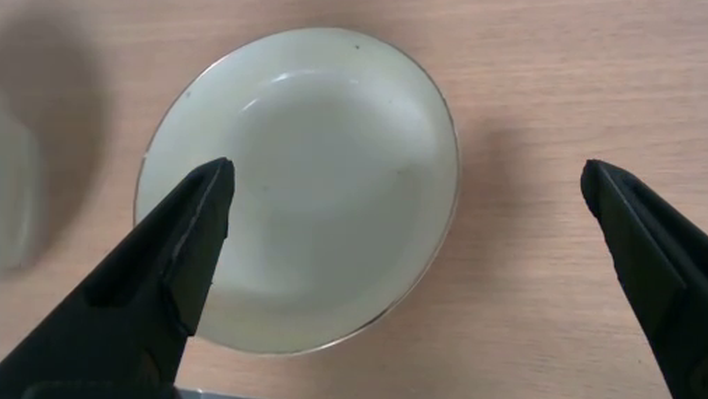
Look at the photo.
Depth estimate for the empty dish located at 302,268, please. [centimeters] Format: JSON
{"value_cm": 23.3}
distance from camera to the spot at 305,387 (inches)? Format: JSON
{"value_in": 8.6}
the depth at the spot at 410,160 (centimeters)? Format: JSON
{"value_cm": 23.4}
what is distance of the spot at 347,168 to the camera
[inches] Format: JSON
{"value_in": 9.5}
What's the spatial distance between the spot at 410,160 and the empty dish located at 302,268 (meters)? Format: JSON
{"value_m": 0.077}
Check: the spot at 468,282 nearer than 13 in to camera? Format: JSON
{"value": true}
